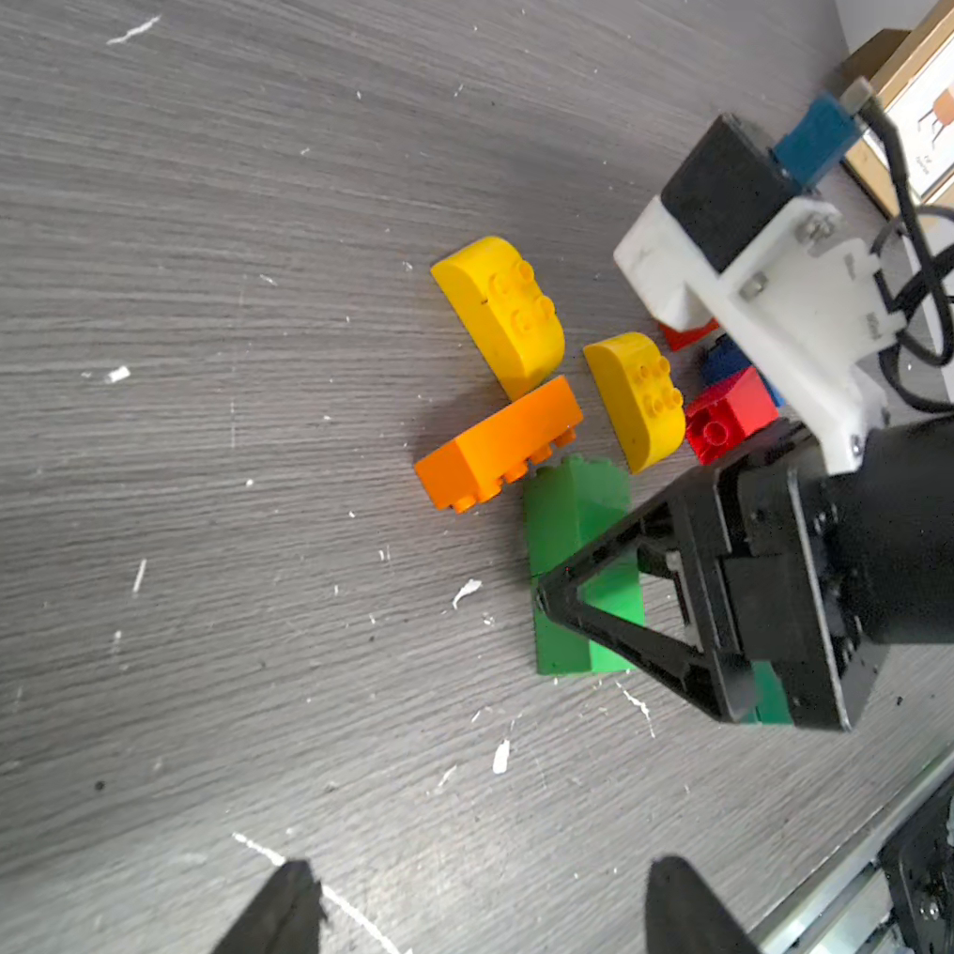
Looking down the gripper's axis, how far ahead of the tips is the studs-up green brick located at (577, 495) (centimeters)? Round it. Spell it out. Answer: sixteen centimetres
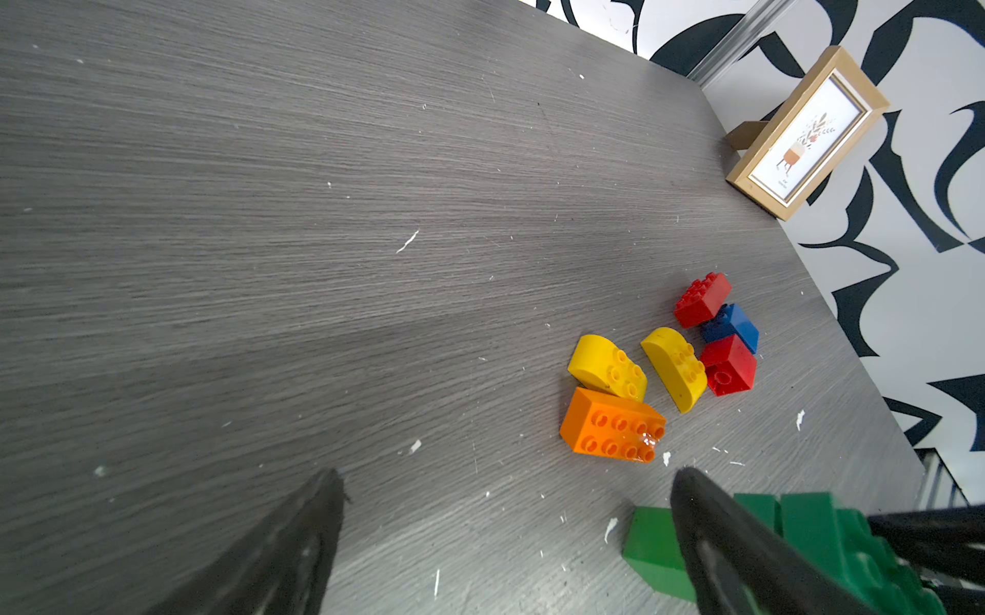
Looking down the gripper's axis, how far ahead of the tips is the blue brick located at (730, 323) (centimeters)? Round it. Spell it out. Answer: twenty-one centimetres
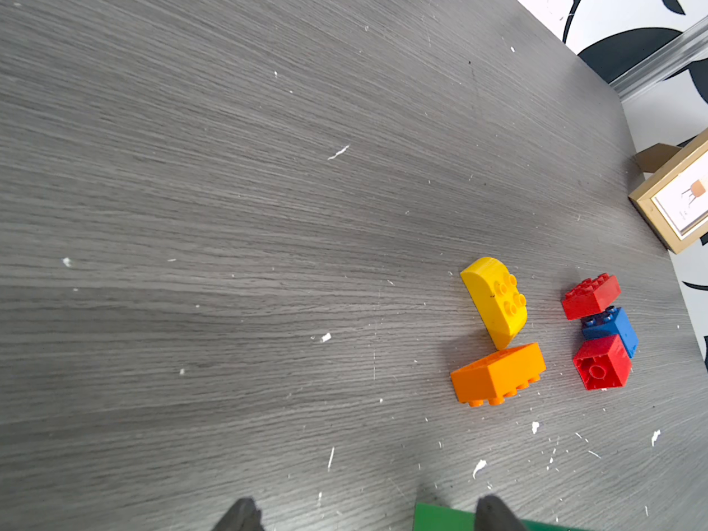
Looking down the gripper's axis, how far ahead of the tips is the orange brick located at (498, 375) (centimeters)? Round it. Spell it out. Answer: twelve centimetres
